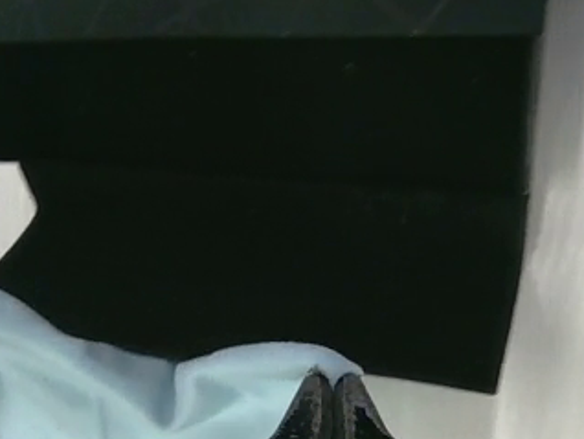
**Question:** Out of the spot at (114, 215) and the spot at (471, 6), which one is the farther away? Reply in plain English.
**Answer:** It would be the spot at (114, 215).

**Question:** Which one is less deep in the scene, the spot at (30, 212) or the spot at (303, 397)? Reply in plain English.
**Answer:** The spot at (303, 397) is nearer the lens.

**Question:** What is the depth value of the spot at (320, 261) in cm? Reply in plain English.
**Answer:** Estimated at 20.7 cm.

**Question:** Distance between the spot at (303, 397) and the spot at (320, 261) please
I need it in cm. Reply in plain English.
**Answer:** That's roughly 8.5 cm.

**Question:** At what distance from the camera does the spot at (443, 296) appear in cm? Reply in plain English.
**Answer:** It's about 19.4 cm away.

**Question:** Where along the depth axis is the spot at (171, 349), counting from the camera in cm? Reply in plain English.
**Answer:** The spot at (171, 349) sits about 21.6 cm away.

